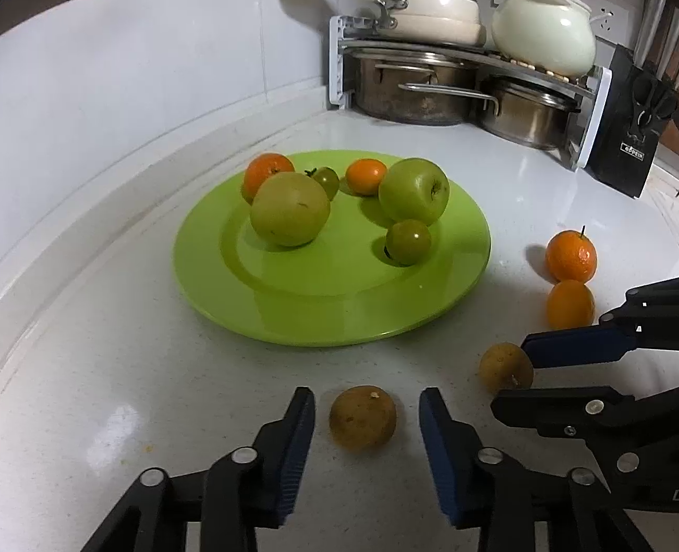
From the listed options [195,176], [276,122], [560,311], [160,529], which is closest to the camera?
[160,529]

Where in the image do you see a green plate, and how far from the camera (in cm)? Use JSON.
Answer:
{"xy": [318, 325], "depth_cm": 15.4}

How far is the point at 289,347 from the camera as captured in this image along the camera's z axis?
165mm

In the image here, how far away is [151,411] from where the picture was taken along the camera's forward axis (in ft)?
0.452

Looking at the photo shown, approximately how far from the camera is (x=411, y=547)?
91 millimetres

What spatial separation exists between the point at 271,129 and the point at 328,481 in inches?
16.59

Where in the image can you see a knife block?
(629,142)

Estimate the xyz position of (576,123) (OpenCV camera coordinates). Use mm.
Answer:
(361, -257, 362)

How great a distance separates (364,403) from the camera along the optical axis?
0.116 metres

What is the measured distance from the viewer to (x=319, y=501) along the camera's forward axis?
108 mm

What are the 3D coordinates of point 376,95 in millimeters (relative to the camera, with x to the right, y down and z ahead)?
(49, -274, 427)

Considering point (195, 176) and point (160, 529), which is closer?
point (160, 529)

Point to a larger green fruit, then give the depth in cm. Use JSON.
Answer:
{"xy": [290, 209], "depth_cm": 18.9}

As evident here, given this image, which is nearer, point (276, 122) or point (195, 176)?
point (195, 176)

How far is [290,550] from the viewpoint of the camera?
0.092m

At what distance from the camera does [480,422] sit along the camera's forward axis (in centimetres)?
12.9

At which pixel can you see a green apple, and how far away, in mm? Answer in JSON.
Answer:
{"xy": [413, 191], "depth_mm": 200}

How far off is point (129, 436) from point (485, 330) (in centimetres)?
20.7

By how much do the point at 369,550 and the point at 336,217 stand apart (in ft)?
0.701

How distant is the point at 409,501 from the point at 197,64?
417 millimetres

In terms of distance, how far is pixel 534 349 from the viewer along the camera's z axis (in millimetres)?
134
